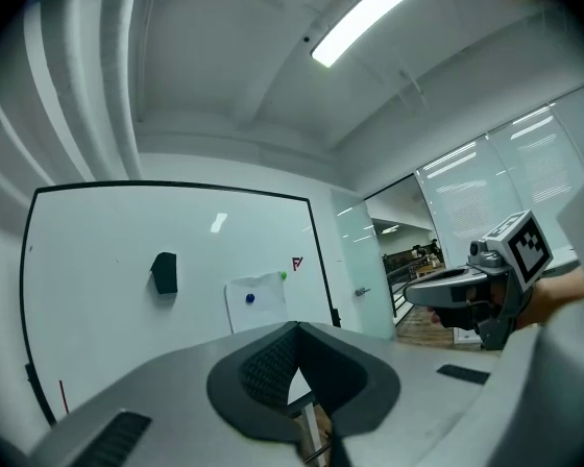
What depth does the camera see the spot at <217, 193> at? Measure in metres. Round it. 0.56 metres
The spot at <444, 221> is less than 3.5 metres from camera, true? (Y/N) Y
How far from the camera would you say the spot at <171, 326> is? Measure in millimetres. 344 millimetres
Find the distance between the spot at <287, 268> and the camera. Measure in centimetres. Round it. 63 centimetres
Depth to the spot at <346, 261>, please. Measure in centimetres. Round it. 195 centimetres
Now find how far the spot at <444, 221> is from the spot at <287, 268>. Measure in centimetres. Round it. 228 centimetres
